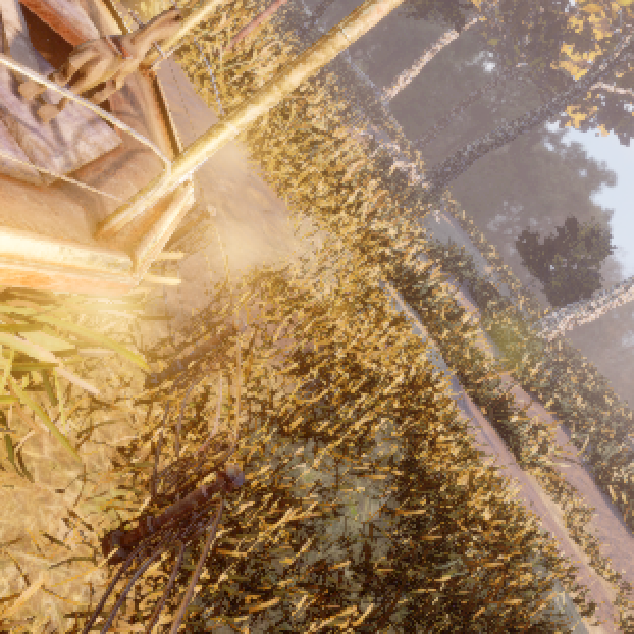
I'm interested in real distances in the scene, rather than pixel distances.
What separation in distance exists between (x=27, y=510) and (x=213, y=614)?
1.57m

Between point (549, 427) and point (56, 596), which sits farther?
point (549, 427)

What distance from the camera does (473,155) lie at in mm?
43150

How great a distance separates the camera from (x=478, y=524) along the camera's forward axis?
8485 mm

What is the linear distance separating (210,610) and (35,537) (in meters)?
1.61

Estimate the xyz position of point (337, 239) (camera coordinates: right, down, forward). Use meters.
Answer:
(0.29, -1.34, 11.26)

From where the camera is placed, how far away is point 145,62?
21.1 ft

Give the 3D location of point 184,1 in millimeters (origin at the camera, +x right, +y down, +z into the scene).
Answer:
(-2682, -6312, 12542)

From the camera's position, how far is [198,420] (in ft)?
19.7

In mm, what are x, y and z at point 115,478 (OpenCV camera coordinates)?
(-1606, 1261, 5025)

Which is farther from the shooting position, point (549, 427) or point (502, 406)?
point (549, 427)

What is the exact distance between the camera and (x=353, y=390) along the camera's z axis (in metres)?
8.02

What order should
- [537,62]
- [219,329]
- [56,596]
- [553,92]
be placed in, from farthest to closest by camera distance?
[553,92]
[537,62]
[219,329]
[56,596]

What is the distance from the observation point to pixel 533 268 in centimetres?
3718

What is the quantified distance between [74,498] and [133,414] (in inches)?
42.7

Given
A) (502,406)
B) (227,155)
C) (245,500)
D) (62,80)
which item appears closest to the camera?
(62,80)

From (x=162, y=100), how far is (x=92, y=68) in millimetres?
2655

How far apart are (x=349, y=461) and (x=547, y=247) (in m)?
31.4

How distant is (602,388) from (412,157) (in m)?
24.1

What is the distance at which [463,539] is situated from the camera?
7.96m

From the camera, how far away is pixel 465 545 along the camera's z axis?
26.3ft

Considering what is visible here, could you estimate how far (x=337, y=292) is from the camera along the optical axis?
9881 mm

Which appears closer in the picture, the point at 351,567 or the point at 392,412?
the point at 351,567
